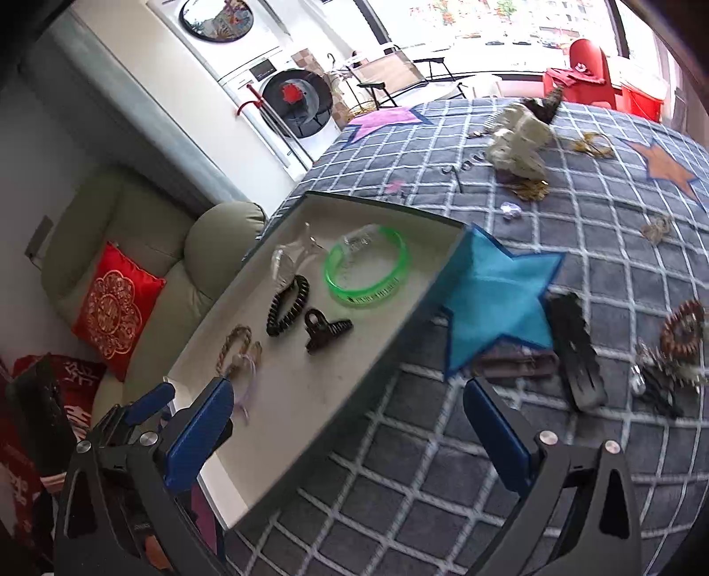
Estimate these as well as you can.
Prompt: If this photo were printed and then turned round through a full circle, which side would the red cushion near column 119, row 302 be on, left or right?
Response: Left.

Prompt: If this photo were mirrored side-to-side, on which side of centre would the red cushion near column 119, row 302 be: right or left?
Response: Right.

